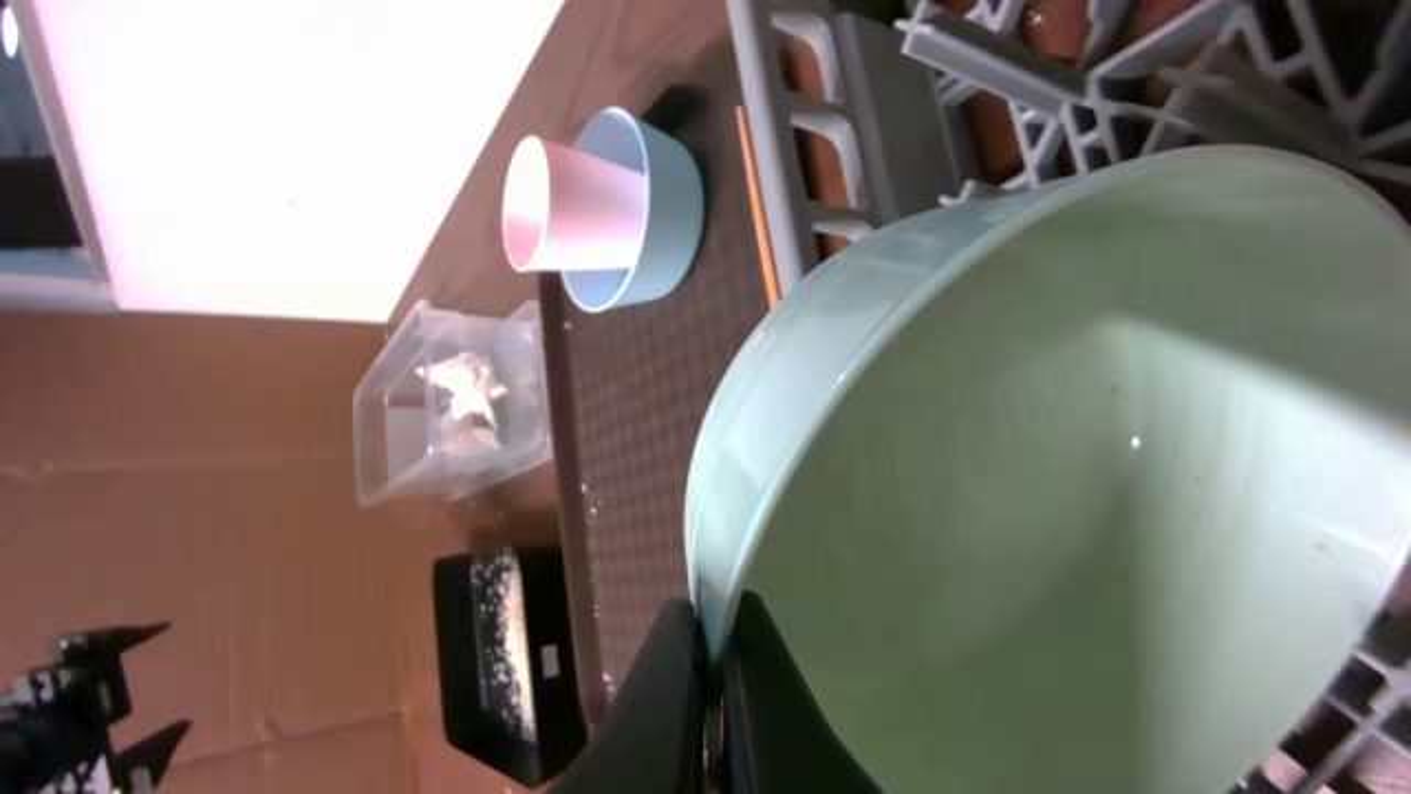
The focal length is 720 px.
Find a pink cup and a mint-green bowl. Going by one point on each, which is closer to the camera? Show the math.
Pink cup: pixel (576, 197), depth ≈ 39.5 cm
Mint-green bowl: pixel (1050, 486), depth ≈ 15.4 cm
Comparison: 15.4 < 39.5
Closer: mint-green bowl
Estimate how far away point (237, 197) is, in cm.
78.9
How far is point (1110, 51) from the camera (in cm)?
22.5
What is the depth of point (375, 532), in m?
1.081
